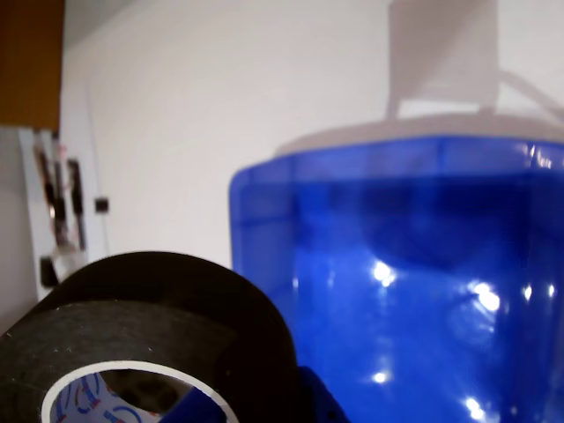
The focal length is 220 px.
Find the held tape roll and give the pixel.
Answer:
(159, 327)

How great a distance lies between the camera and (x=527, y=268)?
0.406ft

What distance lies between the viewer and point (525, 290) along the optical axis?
0.125m
